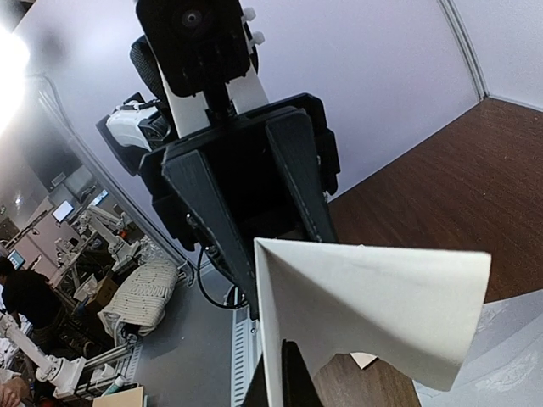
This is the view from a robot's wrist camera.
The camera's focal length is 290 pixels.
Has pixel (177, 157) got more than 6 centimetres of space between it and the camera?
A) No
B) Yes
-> B) Yes
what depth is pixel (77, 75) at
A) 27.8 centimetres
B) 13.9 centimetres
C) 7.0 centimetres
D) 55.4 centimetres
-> D) 55.4 centimetres
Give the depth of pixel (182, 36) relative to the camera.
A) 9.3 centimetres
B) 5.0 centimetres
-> A) 9.3 centimetres
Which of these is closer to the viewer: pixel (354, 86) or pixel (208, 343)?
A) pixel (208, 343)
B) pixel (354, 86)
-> A) pixel (208, 343)
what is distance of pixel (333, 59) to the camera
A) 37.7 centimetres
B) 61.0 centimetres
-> B) 61.0 centimetres
